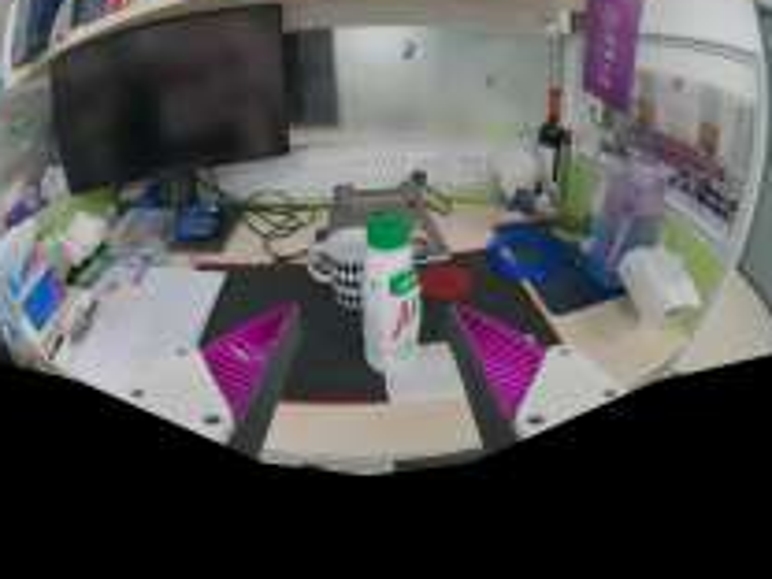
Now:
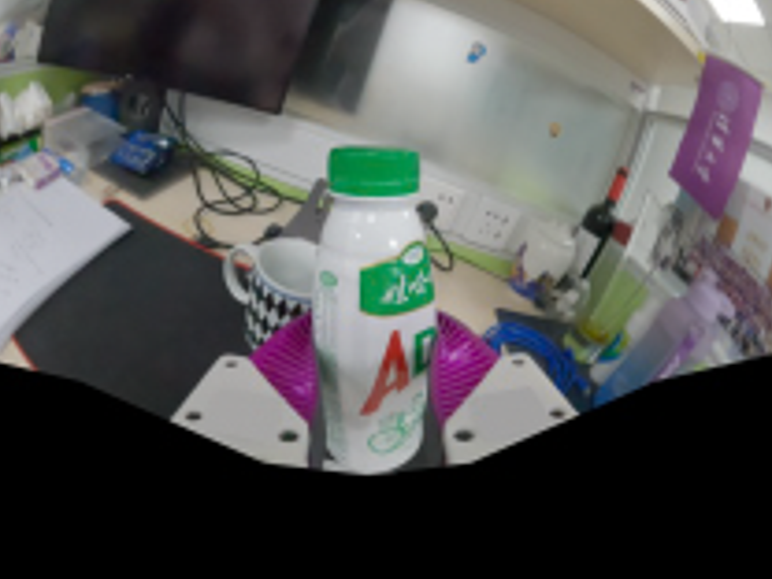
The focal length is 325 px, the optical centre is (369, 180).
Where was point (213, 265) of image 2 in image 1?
[297, 270]
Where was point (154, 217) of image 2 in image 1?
[237, 260]
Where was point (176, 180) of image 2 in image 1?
[234, 229]
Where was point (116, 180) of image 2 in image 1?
[193, 249]
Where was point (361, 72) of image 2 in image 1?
[333, 97]
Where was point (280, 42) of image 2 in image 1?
[269, 104]
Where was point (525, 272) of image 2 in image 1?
[505, 193]
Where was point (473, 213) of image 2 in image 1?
[452, 164]
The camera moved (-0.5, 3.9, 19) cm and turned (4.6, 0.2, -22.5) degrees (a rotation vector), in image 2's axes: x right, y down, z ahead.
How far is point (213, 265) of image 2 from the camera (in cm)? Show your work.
In image 1: (297, 270)
Lens distortion: too large to triangulate
Estimated depth ≈ 35.4 cm
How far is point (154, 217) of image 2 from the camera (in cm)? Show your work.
In image 1: (237, 260)
Lens distortion: too large to triangulate
Estimated depth ≈ 38.6 cm
